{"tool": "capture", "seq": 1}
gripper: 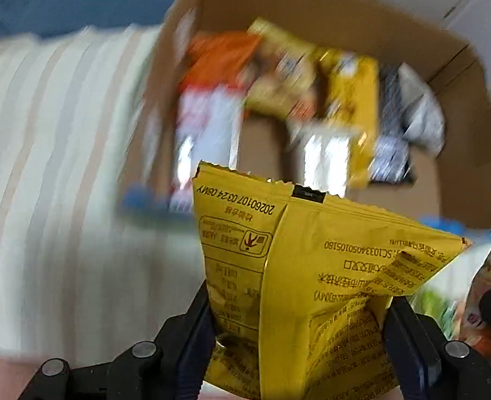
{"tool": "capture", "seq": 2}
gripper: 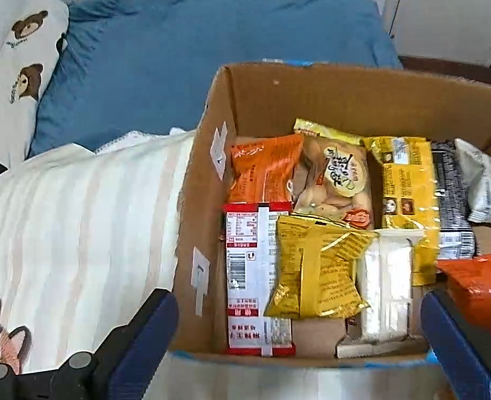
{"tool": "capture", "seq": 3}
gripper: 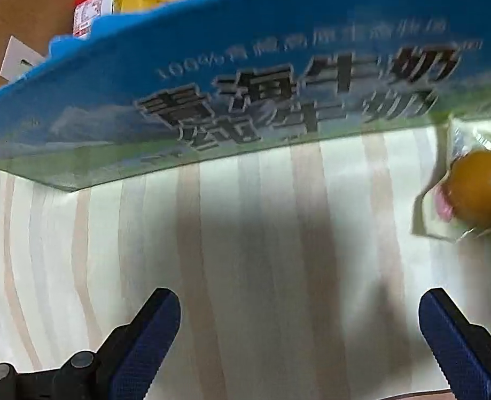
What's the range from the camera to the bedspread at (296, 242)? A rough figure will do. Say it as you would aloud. Fifteen centimetres
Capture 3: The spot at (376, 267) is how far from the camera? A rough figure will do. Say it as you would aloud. Fourteen centimetres
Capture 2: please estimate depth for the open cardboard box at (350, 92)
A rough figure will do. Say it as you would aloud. Twenty-nine centimetres
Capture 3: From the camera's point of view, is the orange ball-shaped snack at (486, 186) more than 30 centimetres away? No
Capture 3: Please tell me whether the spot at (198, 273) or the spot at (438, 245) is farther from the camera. The spot at (198, 273)
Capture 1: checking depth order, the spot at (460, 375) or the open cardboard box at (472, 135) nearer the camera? The spot at (460, 375)
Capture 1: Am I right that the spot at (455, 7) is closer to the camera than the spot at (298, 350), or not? No
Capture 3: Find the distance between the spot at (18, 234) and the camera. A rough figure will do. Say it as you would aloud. Nineteen centimetres
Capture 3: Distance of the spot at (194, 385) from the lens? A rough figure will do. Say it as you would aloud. Fifteen centimetres
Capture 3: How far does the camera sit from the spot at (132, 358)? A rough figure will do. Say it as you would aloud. Eight centimetres
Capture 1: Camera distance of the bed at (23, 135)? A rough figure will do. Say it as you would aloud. Twenty-seven centimetres
